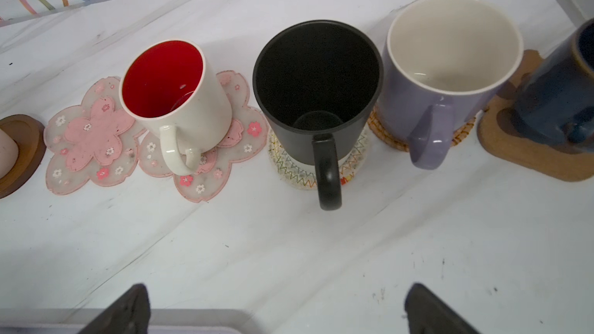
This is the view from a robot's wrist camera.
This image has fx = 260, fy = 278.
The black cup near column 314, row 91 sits 18.9 centimeters from the gripper's fingertips.
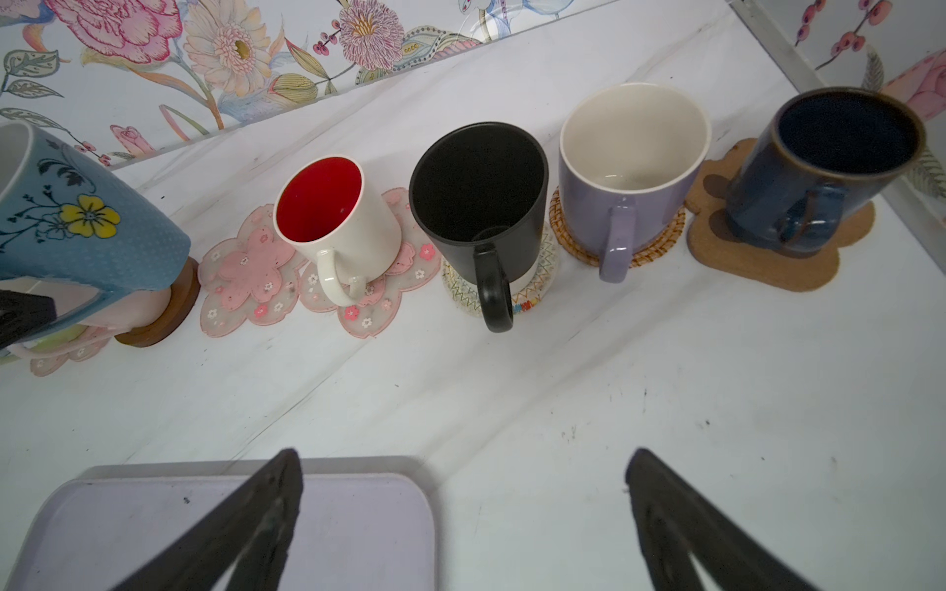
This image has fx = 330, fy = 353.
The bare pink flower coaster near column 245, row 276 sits 37.0 centimeters from the gripper's fingertips.
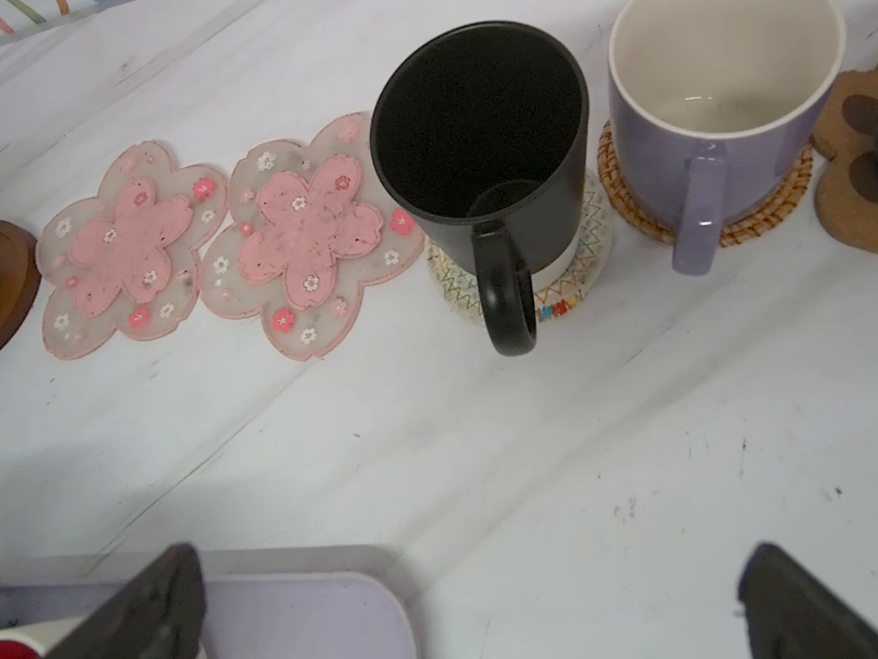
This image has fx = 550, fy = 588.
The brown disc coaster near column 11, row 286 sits 43.5 centimeters from the gripper's fingertips.
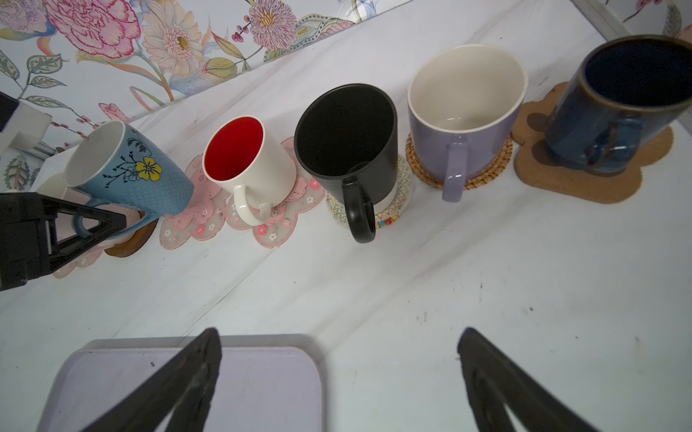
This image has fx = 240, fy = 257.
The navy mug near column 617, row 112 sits 22.3 centimeters from the gripper's fingertips.
